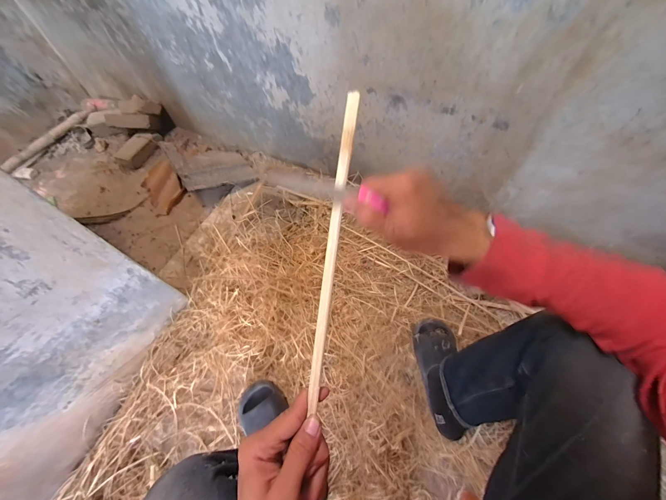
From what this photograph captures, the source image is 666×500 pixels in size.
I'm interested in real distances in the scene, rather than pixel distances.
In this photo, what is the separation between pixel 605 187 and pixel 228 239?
1.098 m

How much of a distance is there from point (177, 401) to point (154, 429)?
86 millimetres

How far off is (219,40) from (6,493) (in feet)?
4.209

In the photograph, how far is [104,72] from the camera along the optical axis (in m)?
1.377

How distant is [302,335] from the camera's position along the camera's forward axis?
83.1cm

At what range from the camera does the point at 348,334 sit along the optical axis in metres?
0.843

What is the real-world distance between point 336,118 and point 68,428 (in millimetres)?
1107

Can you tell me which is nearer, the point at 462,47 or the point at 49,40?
the point at 462,47

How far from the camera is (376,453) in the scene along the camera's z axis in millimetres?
689

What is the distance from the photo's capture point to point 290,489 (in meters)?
0.235

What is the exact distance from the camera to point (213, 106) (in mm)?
1204

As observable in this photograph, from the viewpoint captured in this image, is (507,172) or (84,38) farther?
(84,38)

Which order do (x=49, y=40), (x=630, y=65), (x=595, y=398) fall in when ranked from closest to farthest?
(x=595, y=398) → (x=630, y=65) → (x=49, y=40)

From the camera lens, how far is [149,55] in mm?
1124

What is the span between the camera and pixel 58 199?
4.182 feet

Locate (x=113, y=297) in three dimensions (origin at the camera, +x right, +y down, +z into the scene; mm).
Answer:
(-518, 111, 678)

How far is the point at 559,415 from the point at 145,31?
1.540 m

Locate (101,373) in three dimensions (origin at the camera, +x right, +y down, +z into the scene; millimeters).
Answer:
(-583, 312, 723)

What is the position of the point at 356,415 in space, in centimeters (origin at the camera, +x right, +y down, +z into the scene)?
(6.0, 43.1, 75.0)

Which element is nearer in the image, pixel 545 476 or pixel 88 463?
pixel 545 476

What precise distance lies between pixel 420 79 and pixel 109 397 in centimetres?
117.7

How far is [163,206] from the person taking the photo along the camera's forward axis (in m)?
1.200

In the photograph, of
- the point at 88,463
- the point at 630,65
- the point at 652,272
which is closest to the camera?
the point at 652,272
